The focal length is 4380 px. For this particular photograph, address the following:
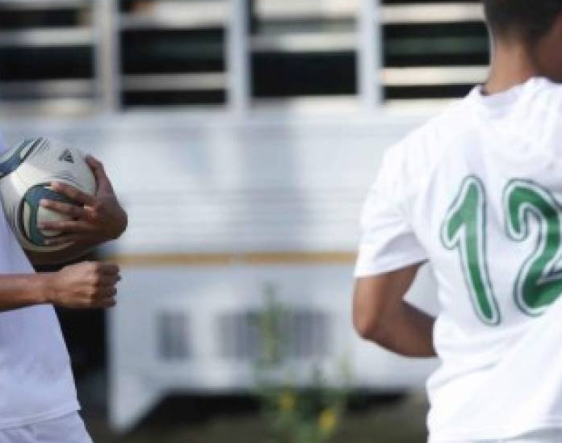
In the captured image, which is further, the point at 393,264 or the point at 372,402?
the point at 372,402

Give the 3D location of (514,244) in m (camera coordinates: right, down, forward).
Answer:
(0.40, 0.04, 7.58)

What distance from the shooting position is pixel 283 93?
2182cm

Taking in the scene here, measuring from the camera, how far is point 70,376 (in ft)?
31.5

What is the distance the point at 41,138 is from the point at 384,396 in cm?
1285

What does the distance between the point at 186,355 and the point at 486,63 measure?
2128 mm

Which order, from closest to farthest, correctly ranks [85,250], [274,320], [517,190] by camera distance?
[517,190], [85,250], [274,320]

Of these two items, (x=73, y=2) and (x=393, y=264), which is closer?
(x=393, y=264)

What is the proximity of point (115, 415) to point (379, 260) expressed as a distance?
46.0 ft

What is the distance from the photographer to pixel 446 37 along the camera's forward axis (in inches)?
841

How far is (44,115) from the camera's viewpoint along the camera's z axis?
22152 millimetres

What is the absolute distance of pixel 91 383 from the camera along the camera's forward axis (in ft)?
75.9

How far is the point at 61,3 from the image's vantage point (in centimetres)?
2203

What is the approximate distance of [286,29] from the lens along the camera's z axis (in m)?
21.7

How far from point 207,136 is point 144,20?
661 mm

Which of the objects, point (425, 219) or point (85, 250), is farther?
point (85, 250)

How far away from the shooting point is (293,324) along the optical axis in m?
21.6

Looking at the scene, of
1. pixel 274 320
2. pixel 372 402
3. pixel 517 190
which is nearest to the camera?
pixel 517 190

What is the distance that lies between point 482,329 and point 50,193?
1.66 m

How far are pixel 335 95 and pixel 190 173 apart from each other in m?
0.85

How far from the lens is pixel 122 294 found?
22117mm

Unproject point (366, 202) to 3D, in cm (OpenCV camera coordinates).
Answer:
(16, -4, 809)

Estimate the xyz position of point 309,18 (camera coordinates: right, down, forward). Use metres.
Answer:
(0.14, -1.00, 21.62)
